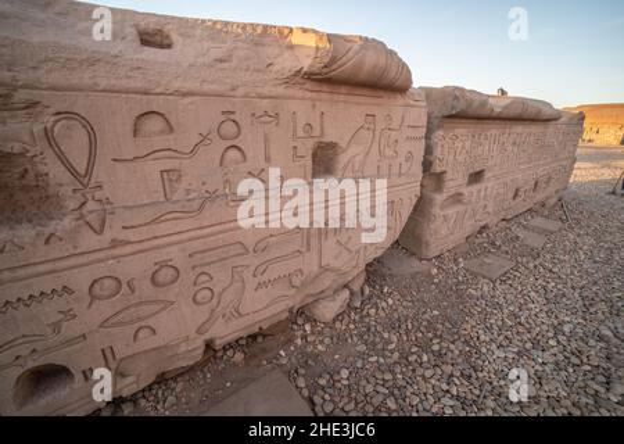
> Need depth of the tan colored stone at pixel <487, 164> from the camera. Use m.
2.71 metres
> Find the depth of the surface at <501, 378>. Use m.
1.53 metres
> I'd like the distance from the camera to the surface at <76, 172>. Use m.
1.06 metres
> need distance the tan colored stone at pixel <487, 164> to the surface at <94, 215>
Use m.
2.82 metres
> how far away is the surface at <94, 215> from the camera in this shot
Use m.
1.11 metres
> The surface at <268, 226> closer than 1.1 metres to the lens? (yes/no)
no
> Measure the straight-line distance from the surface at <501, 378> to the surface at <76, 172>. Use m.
2.01 metres
